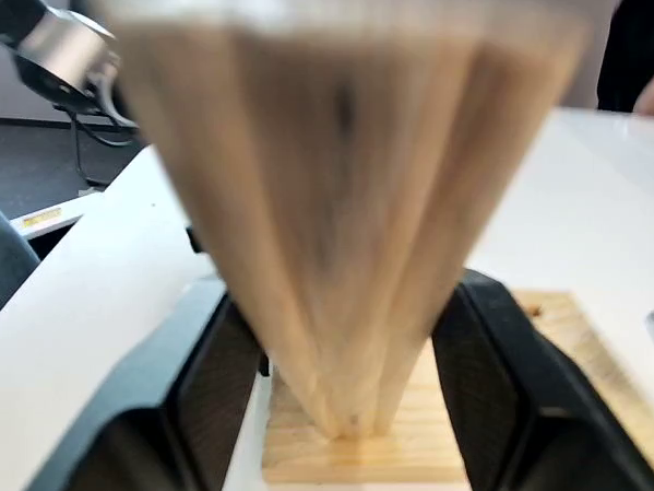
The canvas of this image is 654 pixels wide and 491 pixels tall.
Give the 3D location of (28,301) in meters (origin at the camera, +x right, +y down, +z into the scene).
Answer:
(-0.238, 0.045, 0.269)

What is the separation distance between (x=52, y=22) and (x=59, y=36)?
1.4 centimetres

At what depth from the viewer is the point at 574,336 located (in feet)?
0.648

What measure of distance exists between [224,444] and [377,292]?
0.043 meters

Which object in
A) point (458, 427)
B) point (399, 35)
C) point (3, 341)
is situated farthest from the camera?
point (3, 341)

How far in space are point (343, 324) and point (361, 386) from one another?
29mm

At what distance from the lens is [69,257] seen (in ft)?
1.016

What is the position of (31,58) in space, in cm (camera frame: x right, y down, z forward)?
(-23.1, -14.6, 26.7)

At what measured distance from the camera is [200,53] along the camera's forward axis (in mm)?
50

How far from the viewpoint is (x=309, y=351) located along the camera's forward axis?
0.075 m

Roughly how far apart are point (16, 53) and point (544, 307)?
43.5cm

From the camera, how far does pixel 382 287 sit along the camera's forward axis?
62 millimetres

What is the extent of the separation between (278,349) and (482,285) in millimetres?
46

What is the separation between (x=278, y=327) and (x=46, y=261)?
1.106 ft

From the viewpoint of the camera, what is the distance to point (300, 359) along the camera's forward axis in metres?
0.077

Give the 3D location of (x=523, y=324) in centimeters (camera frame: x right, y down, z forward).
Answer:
(3.6, 1.5, 6.0)

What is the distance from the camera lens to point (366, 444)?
14.8 centimetres

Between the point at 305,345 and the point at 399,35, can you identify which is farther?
the point at 305,345

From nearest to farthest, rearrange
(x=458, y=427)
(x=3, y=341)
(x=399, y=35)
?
(x=399, y=35)
(x=458, y=427)
(x=3, y=341)

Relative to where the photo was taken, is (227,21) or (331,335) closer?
(227,21)

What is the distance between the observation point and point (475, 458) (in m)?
0.062

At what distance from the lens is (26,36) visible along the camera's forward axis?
0.262 meters

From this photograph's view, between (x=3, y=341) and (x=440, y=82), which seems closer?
(x=440, y=82)
